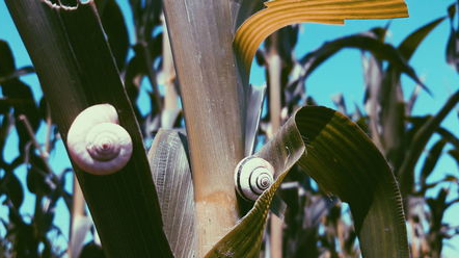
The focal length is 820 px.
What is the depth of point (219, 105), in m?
0.254
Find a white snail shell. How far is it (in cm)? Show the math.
Pixel: (99, 140)
Edges: (88, 107), (110, 173)
Size in the image = sqrt((110 - 88)^2 + (173 - 107)^2) = 70 px
Physical size: about 1.8 cm
Depth = focal length * physical size / size in the image = 820 * 1.8 / 70 = 21.1 cm
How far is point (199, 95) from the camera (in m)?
0.254
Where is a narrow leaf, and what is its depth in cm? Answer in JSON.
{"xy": [174, 195], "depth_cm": 26.3}
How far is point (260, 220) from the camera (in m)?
0.230
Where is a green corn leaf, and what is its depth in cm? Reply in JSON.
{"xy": [335, 177], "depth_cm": 26.4}
